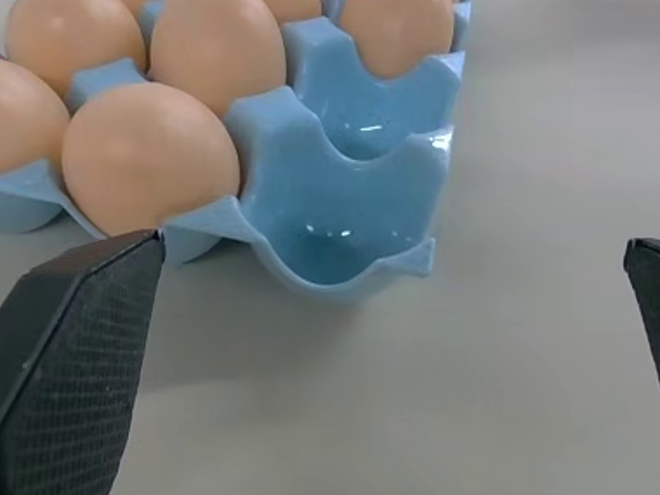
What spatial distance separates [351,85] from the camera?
0.671 feet

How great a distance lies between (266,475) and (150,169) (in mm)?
67

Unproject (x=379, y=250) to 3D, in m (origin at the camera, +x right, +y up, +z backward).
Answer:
(0.012, -0.001, -0.165)

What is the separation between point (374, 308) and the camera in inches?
6.65

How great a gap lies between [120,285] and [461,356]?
0.305ft

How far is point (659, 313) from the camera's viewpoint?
9.4 centimetres

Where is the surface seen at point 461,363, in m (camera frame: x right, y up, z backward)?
(0.030, -0.026, -0.156)

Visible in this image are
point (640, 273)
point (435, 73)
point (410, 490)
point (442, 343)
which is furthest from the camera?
point (435, 73)

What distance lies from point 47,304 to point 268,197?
0.319 ft

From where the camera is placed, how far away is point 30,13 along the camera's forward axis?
182 mm

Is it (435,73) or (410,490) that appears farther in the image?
(435,73)

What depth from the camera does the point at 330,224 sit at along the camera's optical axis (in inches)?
6.86

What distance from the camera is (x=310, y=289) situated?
0.147 metres

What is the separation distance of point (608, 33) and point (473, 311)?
19.9cm

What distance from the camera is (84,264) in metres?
0.081

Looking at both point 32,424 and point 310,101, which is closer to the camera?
point 32,424

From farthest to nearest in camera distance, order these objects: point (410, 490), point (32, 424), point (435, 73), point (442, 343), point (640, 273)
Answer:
point (435, 73)
point (442, 343)
point (410, 490)
point (640, 273)
point (32, 424)

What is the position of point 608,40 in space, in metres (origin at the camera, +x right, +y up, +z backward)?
(0.125, 0.093, -0.300)

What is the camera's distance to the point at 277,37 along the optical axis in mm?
191

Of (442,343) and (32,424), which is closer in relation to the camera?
(32,424)

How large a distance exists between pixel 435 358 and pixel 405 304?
19mm

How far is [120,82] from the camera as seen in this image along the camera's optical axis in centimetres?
17.7
